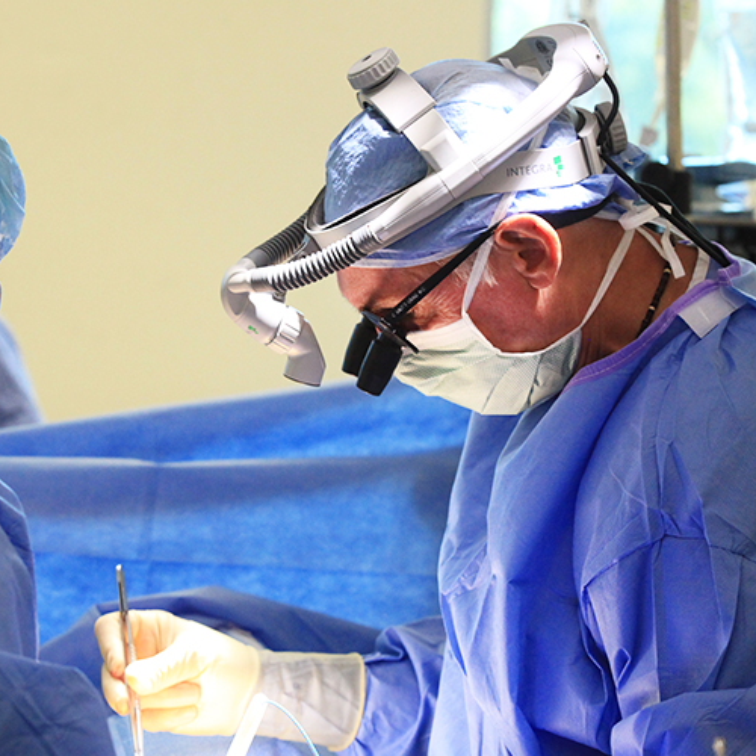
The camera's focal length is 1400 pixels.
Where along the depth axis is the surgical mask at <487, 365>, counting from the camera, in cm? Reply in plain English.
The camera sees the surgical mask at <487, 365> at a depth of 109.4 cm.
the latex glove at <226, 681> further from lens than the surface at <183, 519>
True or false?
false
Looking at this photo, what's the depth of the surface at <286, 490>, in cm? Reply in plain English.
In camera coordinates, the surface at <286, 490> has a depth of 151.1 cm.
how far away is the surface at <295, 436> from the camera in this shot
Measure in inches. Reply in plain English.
Seen from the camera, the surface at <295, 436> lies at a depth of 63.7 in.
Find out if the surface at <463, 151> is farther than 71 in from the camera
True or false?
false
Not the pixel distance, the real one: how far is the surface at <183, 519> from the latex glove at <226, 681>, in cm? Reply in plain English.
Measured in 3D, the distance from the surface at <183, 519> to the latex glove at <226, 681> is 26.9 cm.
